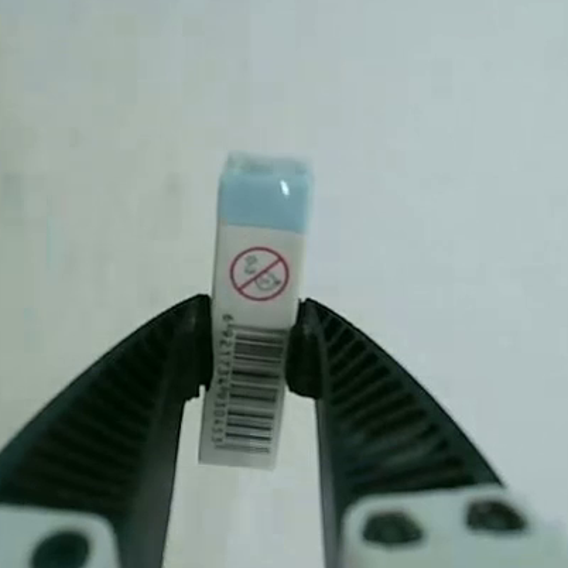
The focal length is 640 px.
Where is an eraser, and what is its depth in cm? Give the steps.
Position in the image: (260, 249)
Edge pixels: (210, 308), (296, 315)
Size in the image = √((296 − 210)² + (315 − 308)²) = 86 px
True size ≈ 1.8 cm
Depth = focal length × true size / size in the image = 640 × 1.8 / 86 = 13.4 cm
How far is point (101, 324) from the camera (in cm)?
29.0
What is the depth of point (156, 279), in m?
0.30
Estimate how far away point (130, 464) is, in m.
0.09
